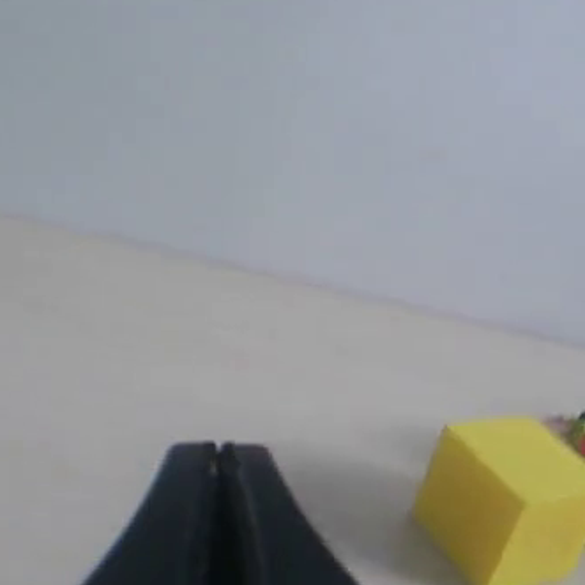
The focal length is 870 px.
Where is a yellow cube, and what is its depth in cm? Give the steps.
Location: (509, 501)
Opposite edges: (438, 441), (575, 567)
Apparent size = √((575 − 438)² + (567 − 441)²) = 186 px
True size ≈ 9.3 cm
Depth = focal length × true size ÷ apparent size = 870 × 9.3 ÷ 186 = 43.5 cm
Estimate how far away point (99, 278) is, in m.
0.630
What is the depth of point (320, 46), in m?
0.616
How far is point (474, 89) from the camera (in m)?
0.624
